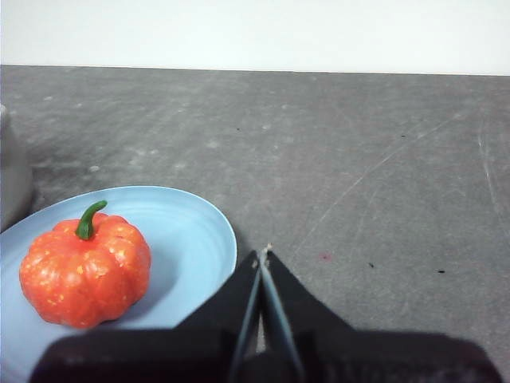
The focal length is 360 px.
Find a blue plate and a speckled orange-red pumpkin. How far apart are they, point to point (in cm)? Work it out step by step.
Blue plate: pixel (188, 234), depth ≈ 32.0 cm
Speckled orange-red pumpkin: pixel (85, 269), depth ≈ 22.1 cm
Gap in the image plane ≈ 4.3 cm
Depth gap = 32.0 - 22.1 = 9.9 cm
Distance = sqrt(gap in the image plane^2 + depth gap^2) = sqrt(4.3^2 + 9.9^2) = 10.8 cm
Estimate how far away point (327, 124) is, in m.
0.517
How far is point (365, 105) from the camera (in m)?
0.568
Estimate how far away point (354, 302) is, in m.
0.262
